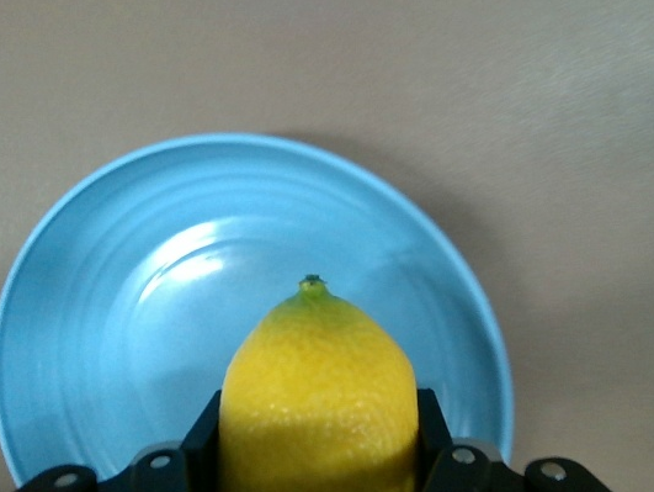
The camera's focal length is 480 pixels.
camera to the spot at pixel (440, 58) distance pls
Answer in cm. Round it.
17
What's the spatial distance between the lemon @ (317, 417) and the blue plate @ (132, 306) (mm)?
116
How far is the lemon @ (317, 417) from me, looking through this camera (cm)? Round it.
11
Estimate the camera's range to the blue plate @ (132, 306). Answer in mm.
200
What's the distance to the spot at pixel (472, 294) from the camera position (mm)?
155
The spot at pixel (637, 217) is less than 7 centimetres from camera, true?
no
